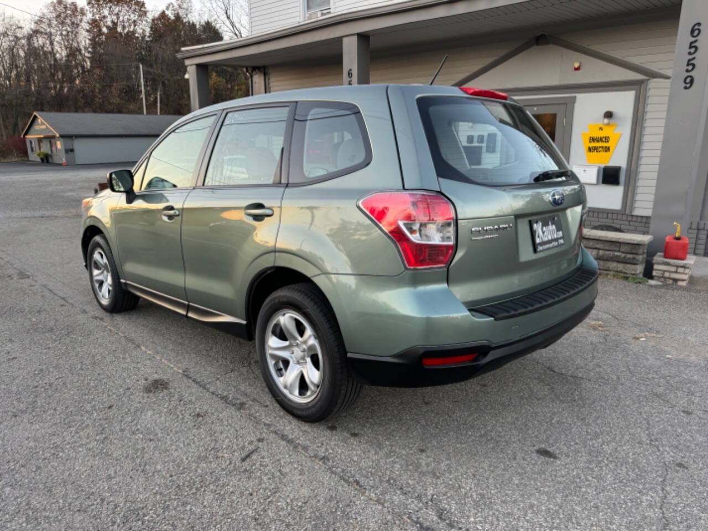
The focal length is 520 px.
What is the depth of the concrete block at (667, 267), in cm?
596.5
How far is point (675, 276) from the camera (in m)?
5.895
